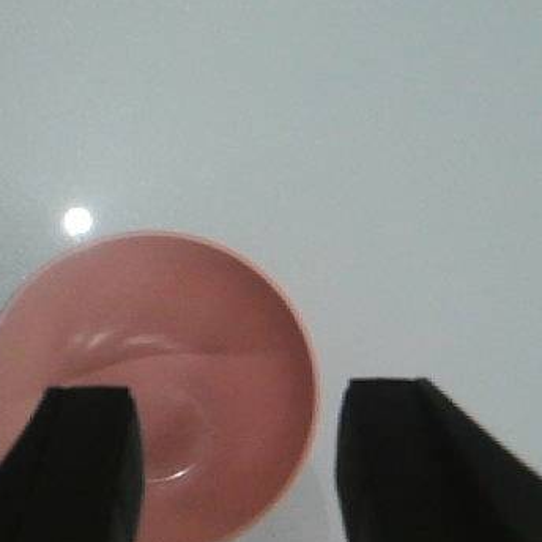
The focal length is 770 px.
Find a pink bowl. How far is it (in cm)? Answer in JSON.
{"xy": [158, 314], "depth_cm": 36.8}
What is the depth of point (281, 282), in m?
0.412
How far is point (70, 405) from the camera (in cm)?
10.4
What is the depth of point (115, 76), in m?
0.480
